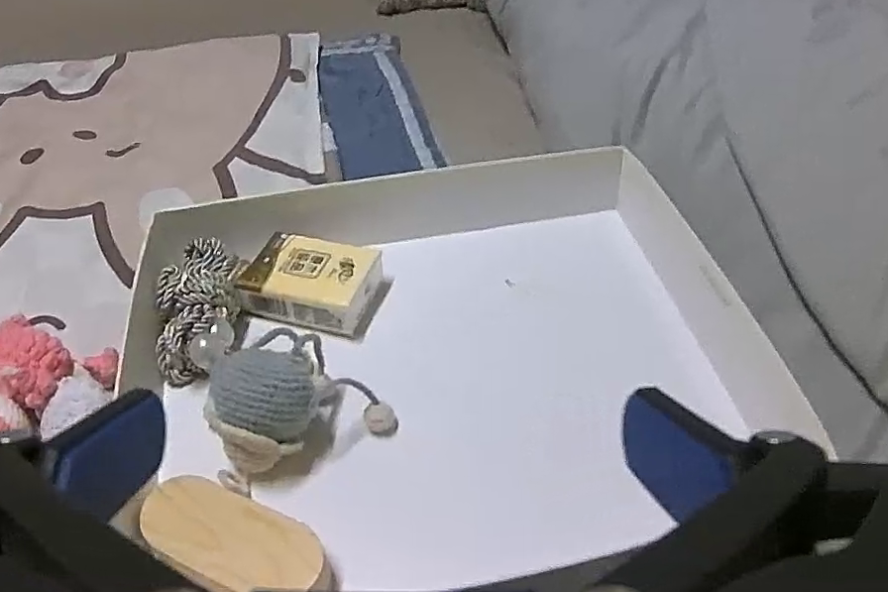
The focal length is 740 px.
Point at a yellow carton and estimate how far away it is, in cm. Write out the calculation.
Pixel: (316, 282)
Endpoints: (242, 269), (381, 297)
Apparent size = √((381 − 242)² + (297 − 269)²) = 142 px
True size ≈ 8.4 cm
Distance = focal length × true size / apparent size = 740 × 8.4 / 142 = 43.8 cm
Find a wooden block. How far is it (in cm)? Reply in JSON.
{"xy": [227, 537], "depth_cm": 29.2}
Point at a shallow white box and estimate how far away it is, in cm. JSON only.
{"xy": [386, 185], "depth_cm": 46.2}
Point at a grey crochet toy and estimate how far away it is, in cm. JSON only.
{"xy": [262, 399], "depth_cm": 32.7}
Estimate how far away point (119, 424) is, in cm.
10.9
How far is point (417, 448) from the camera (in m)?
0.353
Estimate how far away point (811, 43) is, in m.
0.412
